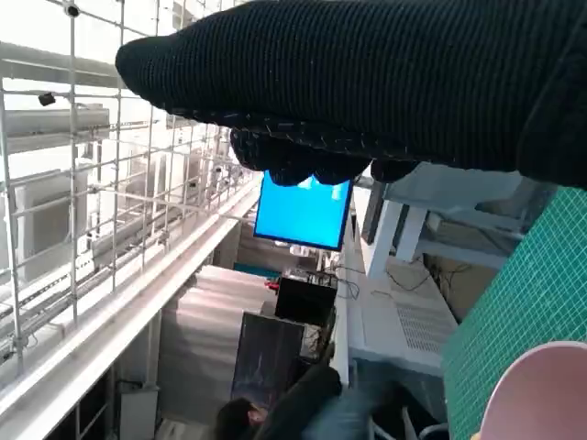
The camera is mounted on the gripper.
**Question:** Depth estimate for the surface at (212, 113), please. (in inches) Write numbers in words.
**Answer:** Three inches

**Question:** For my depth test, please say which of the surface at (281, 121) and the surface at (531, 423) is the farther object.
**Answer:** The surface at (531, 423)

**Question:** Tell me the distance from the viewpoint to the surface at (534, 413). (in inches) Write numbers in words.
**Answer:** Ten inches

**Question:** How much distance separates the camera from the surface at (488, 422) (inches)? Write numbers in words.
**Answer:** Ten inches

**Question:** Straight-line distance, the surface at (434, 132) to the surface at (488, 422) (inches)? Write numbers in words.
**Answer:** Ten inches

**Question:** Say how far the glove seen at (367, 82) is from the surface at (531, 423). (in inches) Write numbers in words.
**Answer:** Eleven inches

